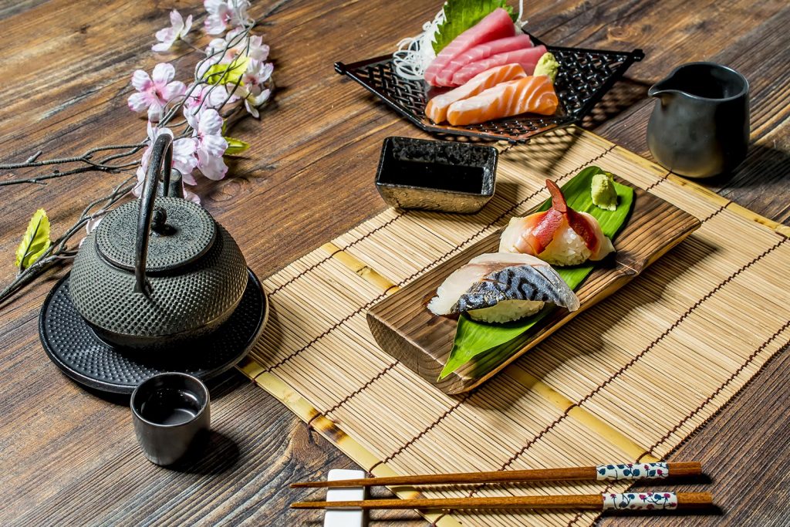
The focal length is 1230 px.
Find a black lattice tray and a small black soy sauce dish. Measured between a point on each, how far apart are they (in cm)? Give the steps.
Black lattice tray: pixel (569, 89), depth ≈ 95.9 cm
Small black soy sauce dish: pixel (436, 174), depth ≈ 85.5 cm
Offset in the image plane ≈ 13.1 cm
Depth offset = 95.9 − 85.5 = 10.4 cm
Straight-line distance = √(offset in the image plane² + depth offset²) = √(13.1² + 10.4²) = 16.7 cm
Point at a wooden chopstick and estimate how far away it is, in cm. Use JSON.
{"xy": [531, 501], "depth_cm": 67.1}
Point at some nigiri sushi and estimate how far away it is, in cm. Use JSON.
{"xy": [502, 288], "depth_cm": 71.1}
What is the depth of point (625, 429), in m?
0.716
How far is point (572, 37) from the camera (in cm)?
104.7
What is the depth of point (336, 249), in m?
0.827
